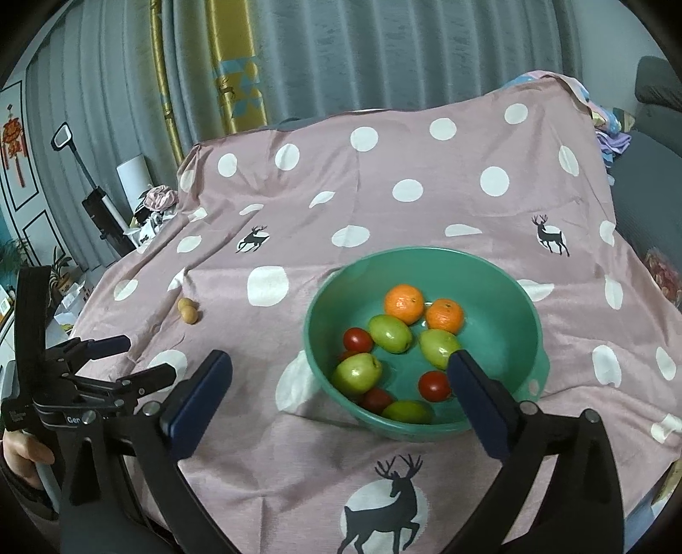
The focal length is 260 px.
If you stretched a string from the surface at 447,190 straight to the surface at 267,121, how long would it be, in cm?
approx. 86.8 cm

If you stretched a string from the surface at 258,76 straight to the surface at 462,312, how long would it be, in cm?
approx. 117.3 cm

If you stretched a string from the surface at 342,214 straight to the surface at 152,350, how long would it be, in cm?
approx. 43.1 cm

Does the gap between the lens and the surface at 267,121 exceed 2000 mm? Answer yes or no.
no

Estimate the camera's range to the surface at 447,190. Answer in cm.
approx. 52.3 cm

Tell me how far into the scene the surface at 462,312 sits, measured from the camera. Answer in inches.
approx. 10.2 in

